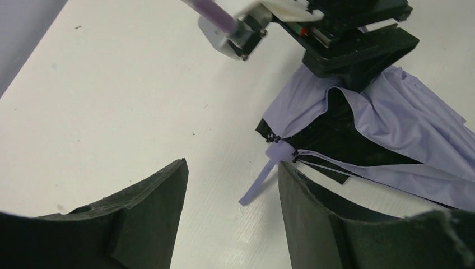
From the camera's viewpoint, on which side of the thin lavender strap seen at (257, 182) is the umbrella seen at (391, 124) not located: left or right? Answer: left
If the umbrella seen at (391, 124) and the thin lavender strap seen at (257, 182) got mixed up and traded places, where would the umbrella seen at (391, 124) sit relative to the thin lavender strap seen at (257, 182) afterward, right or left? Answer: left
